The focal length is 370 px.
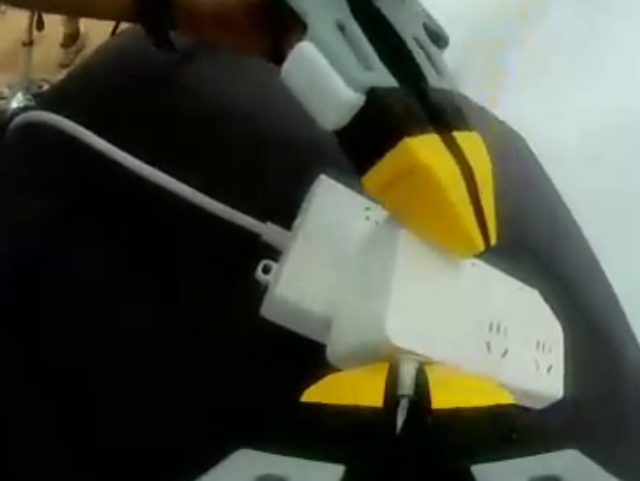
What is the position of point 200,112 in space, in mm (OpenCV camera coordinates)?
(-89, -87, 248)

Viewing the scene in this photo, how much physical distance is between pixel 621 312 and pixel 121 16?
619 mm

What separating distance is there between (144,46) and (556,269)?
1.557 ft

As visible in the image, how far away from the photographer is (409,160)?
11.5 cm

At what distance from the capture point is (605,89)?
0.512 meters

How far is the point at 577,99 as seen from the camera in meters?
0.582

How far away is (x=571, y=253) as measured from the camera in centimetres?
41.4

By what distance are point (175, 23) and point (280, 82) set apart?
16.6 centimetres

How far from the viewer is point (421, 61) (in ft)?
0.464

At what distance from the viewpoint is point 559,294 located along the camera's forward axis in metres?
0.329

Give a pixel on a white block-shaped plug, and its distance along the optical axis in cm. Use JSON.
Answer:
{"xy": [372, 271], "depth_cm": 14.6}

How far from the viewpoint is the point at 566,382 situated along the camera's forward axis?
0.795ft

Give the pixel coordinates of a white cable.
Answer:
(142,170)

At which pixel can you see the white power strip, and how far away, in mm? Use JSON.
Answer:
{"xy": [449, 308], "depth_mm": 130}

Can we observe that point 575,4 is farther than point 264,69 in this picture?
Yes

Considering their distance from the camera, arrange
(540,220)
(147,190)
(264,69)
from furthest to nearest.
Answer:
(540,220) > (264,69) > (147,190)

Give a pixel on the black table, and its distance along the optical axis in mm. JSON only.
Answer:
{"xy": [105, 351], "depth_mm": 133}

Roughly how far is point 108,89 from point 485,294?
0.935 feet

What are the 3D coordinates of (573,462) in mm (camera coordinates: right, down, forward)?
(44, 45, 50)

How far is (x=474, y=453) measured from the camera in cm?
6.2

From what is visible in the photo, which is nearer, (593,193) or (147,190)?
(147,190)
